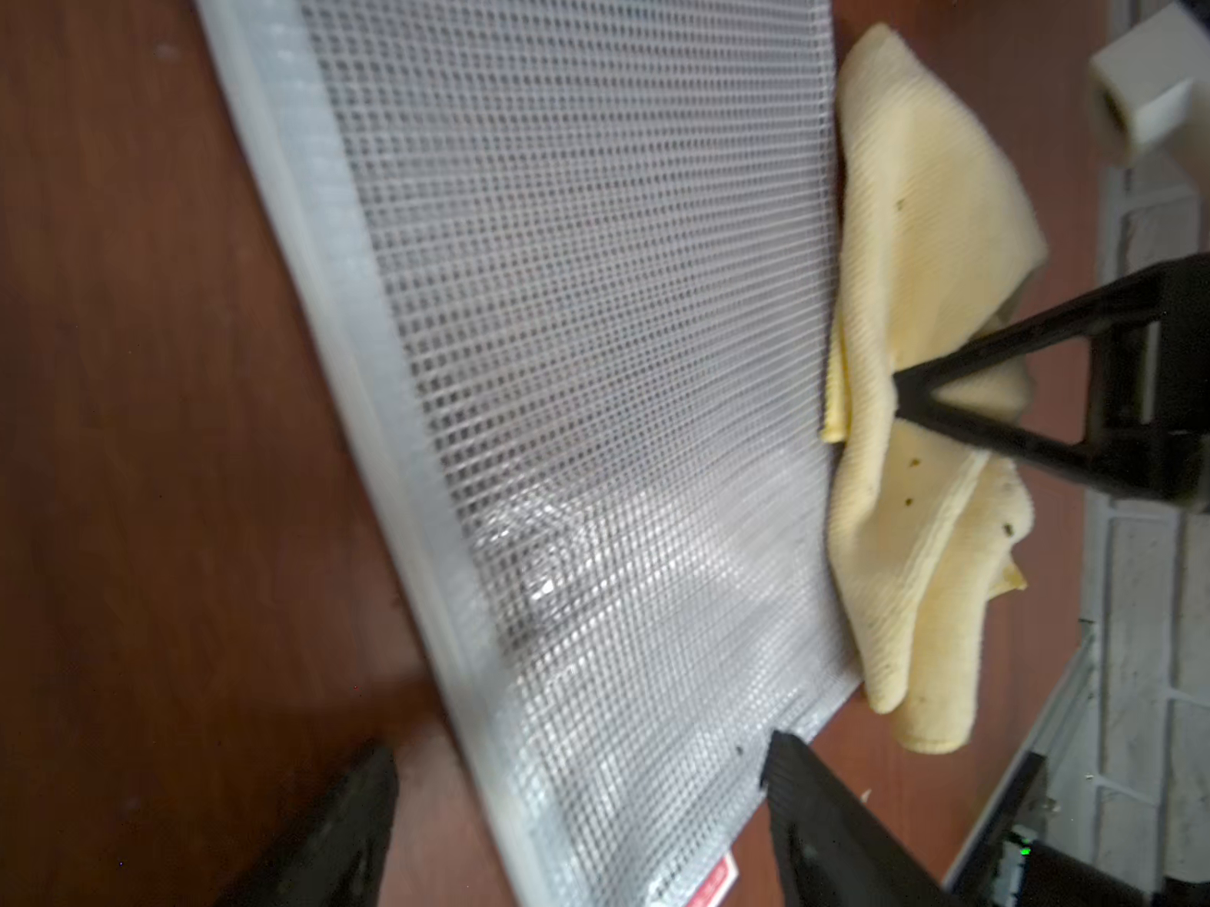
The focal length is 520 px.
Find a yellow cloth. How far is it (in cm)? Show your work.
Location: (942, 236)
Endpoints: (917, 750), (945, 87)
Size in pixels = √((945 − 917)² + (750 − 87)²) = 664 px
True size ≈ 21.5 cm
Depth = focal length × true size / size in pixels = 520 × 21.5 / 664 = 16.8 cm
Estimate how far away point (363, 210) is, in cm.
8.7
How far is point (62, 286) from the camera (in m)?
0.07
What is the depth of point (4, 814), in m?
0.07
